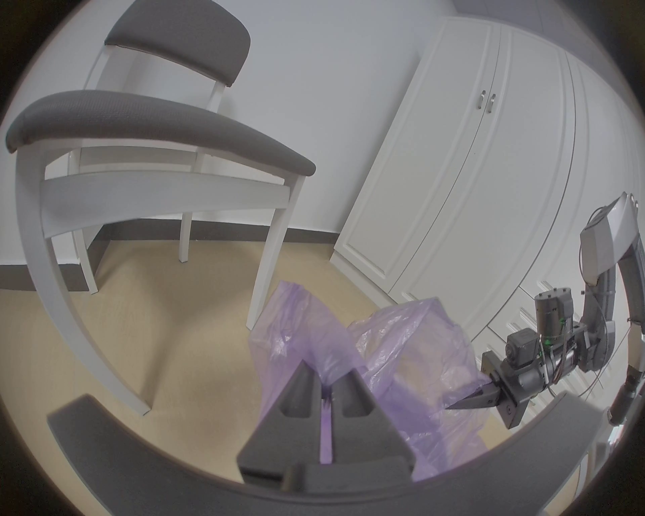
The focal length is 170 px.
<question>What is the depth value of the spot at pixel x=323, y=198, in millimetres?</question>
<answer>The camera is 1008 mm from the spot at pixel x=323, y=198.</answer>
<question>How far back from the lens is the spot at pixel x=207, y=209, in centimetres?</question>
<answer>Estimated at 16.2 cm.</answer>
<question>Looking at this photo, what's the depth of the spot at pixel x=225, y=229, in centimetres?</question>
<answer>72.7 cm.</answer>
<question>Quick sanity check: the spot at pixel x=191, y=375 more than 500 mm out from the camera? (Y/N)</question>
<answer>N.</answer>
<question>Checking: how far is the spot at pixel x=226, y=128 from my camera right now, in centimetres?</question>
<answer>11.3 cm.</answer>
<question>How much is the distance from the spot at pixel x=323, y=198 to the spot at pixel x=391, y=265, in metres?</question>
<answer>Roughly 0.559 m.</answer>
